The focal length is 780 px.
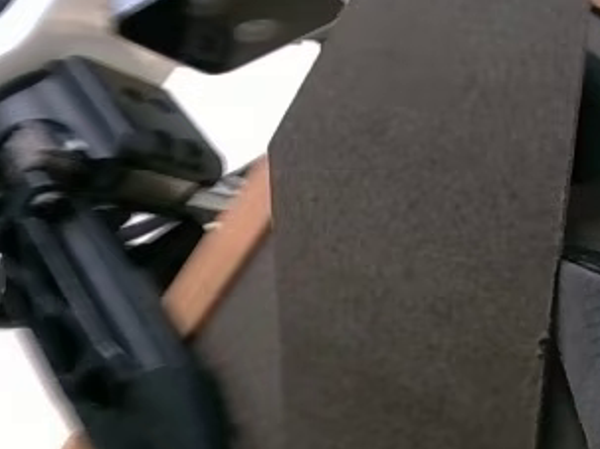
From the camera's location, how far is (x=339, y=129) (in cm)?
11.1

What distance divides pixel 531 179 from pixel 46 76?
9.7 cm

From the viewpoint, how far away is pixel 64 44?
153 millimetres

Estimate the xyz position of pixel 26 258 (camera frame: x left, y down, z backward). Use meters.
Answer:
(0.052, 0.006, -0.143)

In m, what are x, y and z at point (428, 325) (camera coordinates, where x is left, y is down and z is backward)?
(-0.016, 0.013, -0.105)

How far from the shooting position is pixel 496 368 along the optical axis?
0.341 ft

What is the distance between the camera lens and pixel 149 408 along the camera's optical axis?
0.125m

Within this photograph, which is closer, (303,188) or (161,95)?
(303,188)

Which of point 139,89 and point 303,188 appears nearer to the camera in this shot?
point 303,188

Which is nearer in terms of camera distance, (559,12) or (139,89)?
(559,12)

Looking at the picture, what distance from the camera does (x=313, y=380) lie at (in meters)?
0.106

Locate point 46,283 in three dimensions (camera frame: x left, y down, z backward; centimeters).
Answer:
(4.7, 1.1, -13.9)

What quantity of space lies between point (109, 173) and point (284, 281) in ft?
0.176

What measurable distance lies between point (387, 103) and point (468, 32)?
0.015m

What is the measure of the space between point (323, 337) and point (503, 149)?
35 millimetres

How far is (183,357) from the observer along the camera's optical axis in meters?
0.127

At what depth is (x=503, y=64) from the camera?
0.366 ft

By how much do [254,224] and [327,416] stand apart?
0.127 feet

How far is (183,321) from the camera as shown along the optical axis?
0.133 m

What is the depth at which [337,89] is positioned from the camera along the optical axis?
11.2cm
